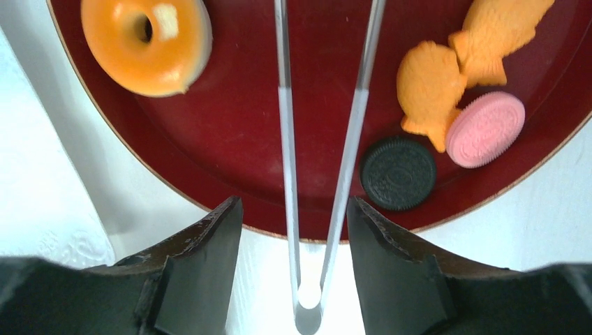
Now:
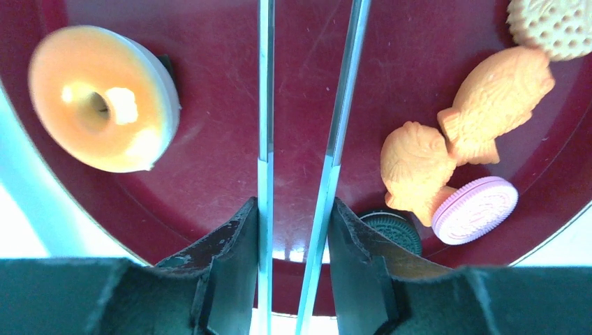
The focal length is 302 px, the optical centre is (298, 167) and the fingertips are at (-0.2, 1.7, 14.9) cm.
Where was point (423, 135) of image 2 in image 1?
[436, 49]
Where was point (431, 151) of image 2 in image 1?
[443, 65]
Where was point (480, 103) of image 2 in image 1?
[488, 18]
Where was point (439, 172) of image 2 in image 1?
[451, 88]
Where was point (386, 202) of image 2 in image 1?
[402, 127]
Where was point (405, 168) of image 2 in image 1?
[420, 85]
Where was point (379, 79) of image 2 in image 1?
[394, 7]
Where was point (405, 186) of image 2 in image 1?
[420, 105]
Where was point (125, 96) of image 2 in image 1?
[168, 11]
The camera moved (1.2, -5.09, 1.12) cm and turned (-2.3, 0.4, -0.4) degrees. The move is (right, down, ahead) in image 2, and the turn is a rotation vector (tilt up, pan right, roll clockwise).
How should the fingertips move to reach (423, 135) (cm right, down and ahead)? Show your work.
In image 1: (436, 49)
Lens distortion: small
Corrected for the turn = (436, 49) rotated by (2.3, -0.4, 0.4) degrees = (437, 36)
Disparity in y = 36 - 135 = -99 px
Pixels from centre = 36 - 167 = -131 px
Depth = (focal length × move down - pixels from centre × move ahead) / disparity = (302 × (-5.09) - (-131) × 1.12) / (-99) = (-1537.18 - (-146.72)) / (-99) = -1390.46 / (-99) = 14.0 cm
Right of the camera = (x - centre x) × depth / focal length = (423 - 298) × 14.0 / 302 = 5.8 cm
Down from the camera = (y - centre y) × depth / focal length = (135 - 167) × 14.0 / 302 = -1.5 cm
Offset = (right, down, depth) - fingertips = (5.8, -1.5, 14.0) - (-0.2, 1.7, 14.9) = (6.0, -3.2, -0.9) cm
Would the fingertips close on that exact spot? no
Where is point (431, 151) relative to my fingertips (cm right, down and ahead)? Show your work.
In image 1: (443, 65)
Lens distortion: small
Corrected for the turn = (443, 65) rotated by (2.3, -0.4, 0.4) degrees = (443, 53)
Disparity in y = 53 - 151 = -98 px
Pixels from centre = 53 - 167 = -114 px
Depth = (focal length × move down - pixels from centre × move ahead) / disparity = (302 × (-5.09) - (-114) × 1.12) / (-98) = (-1537.18 - (-127.68)) / (-98) = -1409.5 / (-98) = 14.4 cm
Right of the camera = (x - centre x) × depth / focal length = (431 - 298) × 14.4 / 302 = 6.3 cm
Down from the camera = (y - centre y) × depth / focal length = (151 - 167) × 14.4 / 302 = -0.8 cm
Offset = (right, down, depth) - fingertips = (6.3, -0.8, 14.4) - (-0.2, 1.7, 14.9) = (6.5, -2.5, -0.5) cm
Would the fingertips close on that exact spot? no
